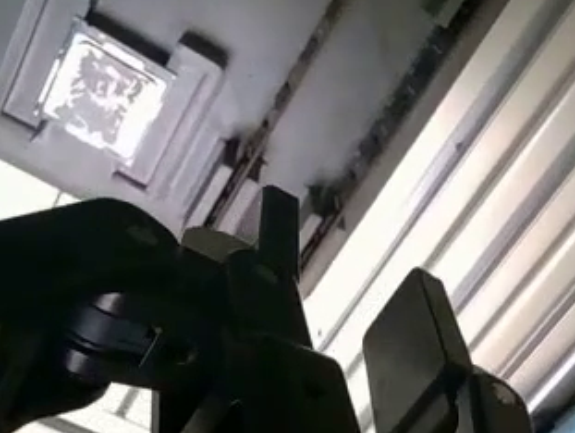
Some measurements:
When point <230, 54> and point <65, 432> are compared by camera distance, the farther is point <65, 432>.
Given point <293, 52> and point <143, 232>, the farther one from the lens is point <293, 52>.
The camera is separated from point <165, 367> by 103 millimetres.
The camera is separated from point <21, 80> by 256 millimetres.
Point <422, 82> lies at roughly 263 millimetres from the camera.
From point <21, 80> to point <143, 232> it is 169 millimetres.
